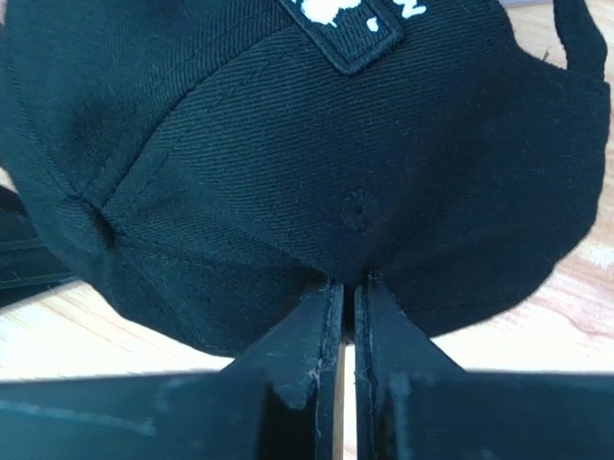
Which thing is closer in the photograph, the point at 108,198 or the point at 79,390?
the point at 79,390

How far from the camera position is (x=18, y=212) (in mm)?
229

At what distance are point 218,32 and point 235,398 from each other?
9.3 centimetres

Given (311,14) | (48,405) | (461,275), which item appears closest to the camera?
(48,405)

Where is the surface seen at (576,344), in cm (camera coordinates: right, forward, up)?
(15.8, 32.6, -6.7)

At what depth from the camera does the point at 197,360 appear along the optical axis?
39.2 cm

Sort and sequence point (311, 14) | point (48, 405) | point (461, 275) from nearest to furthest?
point (48, 405)
point (311, 14)
point (461, 275)

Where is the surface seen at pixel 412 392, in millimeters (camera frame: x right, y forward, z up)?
(6, 34, -10)

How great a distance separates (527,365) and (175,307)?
0.262 meters

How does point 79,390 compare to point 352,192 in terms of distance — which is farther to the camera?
point 352,192

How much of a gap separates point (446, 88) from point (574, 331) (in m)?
0.262

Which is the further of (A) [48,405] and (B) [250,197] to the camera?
(B) [250,197]

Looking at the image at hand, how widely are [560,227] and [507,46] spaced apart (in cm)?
4.9

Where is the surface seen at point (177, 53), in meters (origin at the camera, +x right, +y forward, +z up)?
(-0.025, 0.114, 0.035)

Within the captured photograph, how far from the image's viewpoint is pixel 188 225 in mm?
125

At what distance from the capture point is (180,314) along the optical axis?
13.9 centimetres

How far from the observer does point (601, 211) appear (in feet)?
1.072

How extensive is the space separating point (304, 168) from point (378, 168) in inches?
0.61

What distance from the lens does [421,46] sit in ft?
0.373

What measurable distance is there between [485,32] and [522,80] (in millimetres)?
17

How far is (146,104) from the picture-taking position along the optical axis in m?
0.116

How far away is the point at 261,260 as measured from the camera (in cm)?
12.5

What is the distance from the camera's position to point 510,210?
13.3cm
